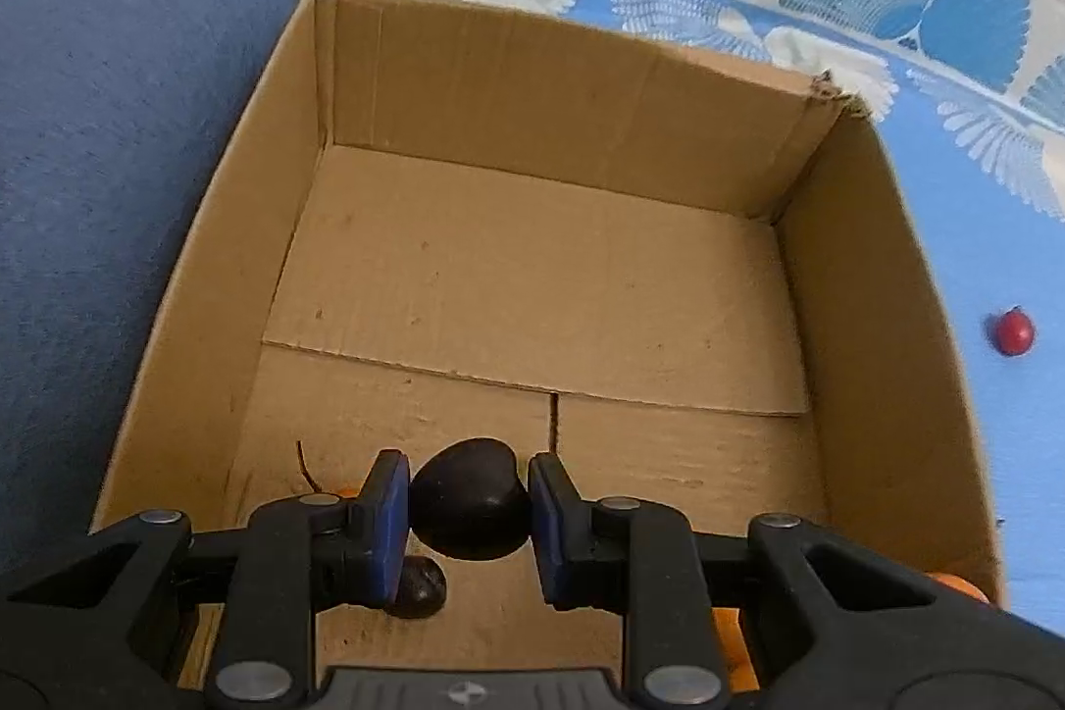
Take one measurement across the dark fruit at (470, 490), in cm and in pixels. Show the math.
True size ≈ 2.6 cm
Opposite edges: (470, 439), (470, 561)
Size in pixels = 561 - 439 = 122 px
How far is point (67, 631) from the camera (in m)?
0.062
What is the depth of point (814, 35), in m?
0.562
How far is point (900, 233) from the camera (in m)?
0.282
